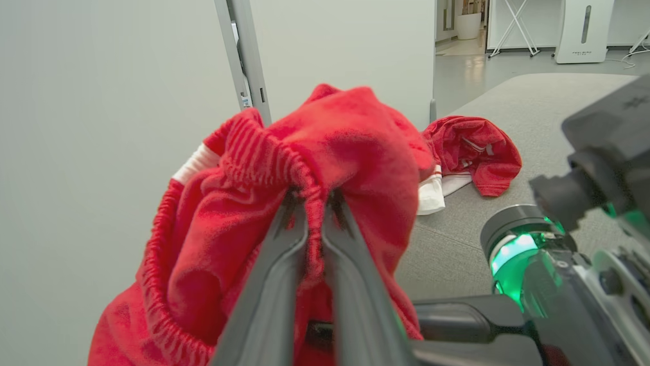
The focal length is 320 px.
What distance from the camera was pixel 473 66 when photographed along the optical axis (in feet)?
11.41

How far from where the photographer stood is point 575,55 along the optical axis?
2917 mm

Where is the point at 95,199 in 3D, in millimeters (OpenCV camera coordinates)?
(-410, 30, 532)

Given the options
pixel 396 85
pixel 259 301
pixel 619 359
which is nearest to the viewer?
pixel 259 301

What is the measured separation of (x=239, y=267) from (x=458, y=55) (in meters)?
4.75

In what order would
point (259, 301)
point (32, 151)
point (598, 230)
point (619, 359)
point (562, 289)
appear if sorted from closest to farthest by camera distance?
point (259, 301), point (619, 359), point (562, 289), point (598, 230), point (32, 151)

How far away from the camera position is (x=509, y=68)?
10.415 ft

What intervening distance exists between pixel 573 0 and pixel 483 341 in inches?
146.48

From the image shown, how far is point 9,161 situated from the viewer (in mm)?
429

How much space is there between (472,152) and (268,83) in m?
0.50

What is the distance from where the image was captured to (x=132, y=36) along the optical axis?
51.9 cm

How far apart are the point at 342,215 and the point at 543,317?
87mm

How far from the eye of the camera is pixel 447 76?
325.1 cm

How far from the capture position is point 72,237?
516 millimetres

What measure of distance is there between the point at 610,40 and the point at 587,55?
395mm

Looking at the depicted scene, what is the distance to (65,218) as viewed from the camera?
0.50 meters

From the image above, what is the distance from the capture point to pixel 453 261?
441mm

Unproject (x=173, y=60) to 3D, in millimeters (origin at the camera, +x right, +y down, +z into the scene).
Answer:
(-294, -239, 583)

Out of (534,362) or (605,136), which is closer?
(605,136)

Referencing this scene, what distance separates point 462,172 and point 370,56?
67.8cm

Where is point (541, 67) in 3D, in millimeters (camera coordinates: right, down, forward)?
(2063, -1096, 3029)

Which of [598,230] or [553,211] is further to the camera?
[598,230]

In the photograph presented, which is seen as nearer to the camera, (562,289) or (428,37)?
(562,289)
